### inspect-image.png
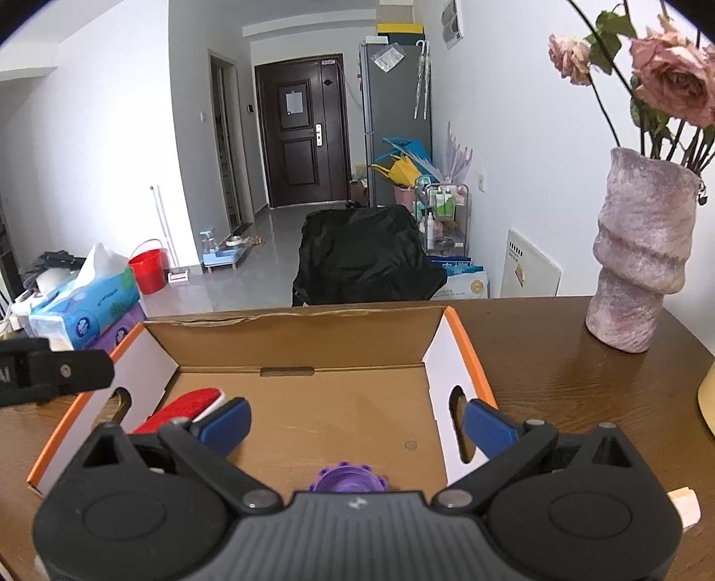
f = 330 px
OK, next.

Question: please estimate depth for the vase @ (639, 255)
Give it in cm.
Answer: I'd estimate 26 cm.

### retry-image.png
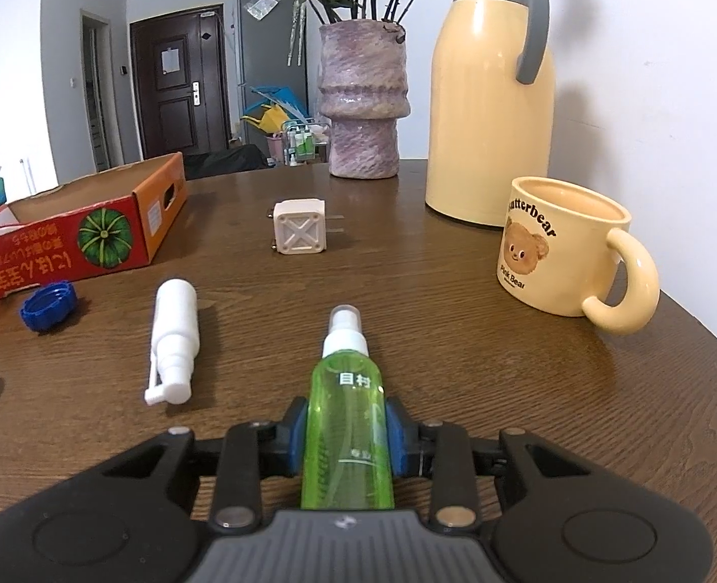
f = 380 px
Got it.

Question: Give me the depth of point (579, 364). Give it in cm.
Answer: Somewhere near 20 cm.

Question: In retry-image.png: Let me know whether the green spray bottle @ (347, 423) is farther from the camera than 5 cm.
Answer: Yes.

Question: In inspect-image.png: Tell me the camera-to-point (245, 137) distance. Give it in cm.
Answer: Approximately 339 cm.

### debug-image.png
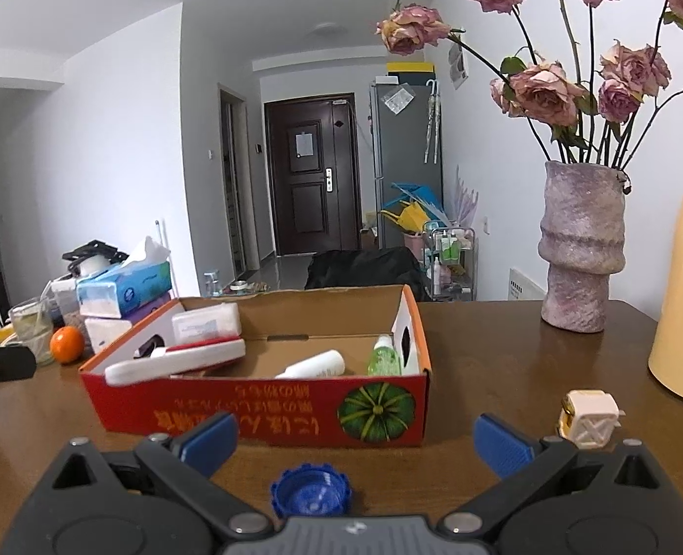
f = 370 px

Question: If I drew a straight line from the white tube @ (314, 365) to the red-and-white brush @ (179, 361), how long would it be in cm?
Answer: About 14 cm apart.

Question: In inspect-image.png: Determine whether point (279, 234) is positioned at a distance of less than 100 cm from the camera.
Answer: No.

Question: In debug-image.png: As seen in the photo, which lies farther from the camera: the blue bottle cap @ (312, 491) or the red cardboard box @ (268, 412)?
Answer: The red cardboard box lies farther out.

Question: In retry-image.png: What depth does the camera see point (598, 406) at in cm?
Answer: Approximately 17 cm.

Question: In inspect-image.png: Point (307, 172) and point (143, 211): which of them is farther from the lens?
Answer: That would be point (307, 172).

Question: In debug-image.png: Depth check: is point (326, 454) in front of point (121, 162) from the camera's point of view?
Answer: Yes.

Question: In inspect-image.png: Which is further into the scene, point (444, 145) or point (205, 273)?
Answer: Point (205, 273) lies farther out.

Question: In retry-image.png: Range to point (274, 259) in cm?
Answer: About 32 cm.

